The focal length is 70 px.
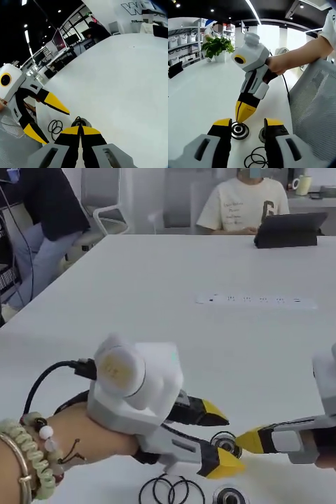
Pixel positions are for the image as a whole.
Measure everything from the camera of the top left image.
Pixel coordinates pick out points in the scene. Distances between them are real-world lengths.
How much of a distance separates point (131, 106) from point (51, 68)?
386.4 centimetres

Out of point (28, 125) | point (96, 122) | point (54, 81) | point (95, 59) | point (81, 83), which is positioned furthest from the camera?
point (54, 81)

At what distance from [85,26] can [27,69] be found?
439.3 cm

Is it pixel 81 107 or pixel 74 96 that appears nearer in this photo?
pixel 81 107

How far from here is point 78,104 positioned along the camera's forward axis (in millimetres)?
203

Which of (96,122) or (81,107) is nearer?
(96,122)

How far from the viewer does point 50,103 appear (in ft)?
0.376

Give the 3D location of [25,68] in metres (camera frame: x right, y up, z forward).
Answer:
(-3.964, 1.120, 3.775)

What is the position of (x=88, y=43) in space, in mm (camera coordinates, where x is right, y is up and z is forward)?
(143, 1165, 1882)

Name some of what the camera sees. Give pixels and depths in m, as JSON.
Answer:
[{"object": "small metal wheel", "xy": [84, 123], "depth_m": 0.129}]

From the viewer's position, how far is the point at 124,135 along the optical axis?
0.090 meters

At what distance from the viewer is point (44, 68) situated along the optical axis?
3.186 metres

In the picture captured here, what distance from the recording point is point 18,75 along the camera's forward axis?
0.109 m

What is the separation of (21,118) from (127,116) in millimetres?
206

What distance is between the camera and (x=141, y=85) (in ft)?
0.479

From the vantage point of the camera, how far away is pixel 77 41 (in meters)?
2.480

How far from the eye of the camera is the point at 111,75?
23.2 cm

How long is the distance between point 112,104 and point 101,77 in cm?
11.5
